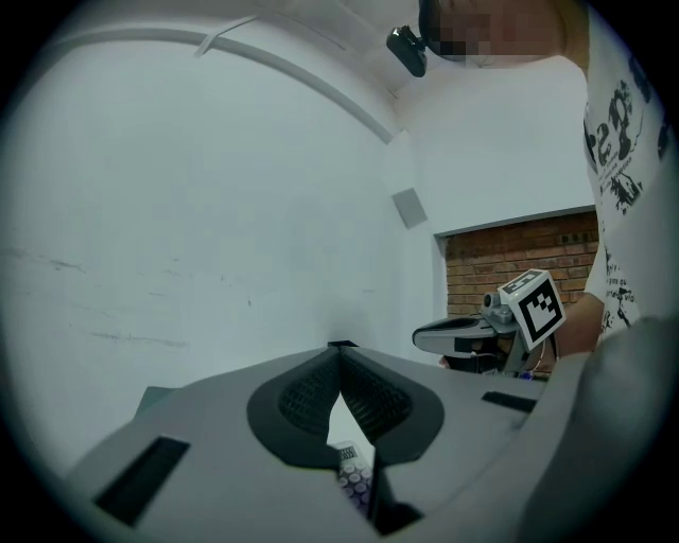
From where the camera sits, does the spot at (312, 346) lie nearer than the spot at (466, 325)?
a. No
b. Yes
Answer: a. No
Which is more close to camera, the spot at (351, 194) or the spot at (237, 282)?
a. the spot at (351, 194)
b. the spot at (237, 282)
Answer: b. the spot at (237, 282)
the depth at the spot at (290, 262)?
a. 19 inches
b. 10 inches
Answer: a. 19 inches
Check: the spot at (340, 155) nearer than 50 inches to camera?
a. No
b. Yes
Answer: b. Yes
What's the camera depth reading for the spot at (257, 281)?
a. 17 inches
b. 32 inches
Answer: a. 17 inches
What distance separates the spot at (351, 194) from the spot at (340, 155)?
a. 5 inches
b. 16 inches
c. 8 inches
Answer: c. 8 inches
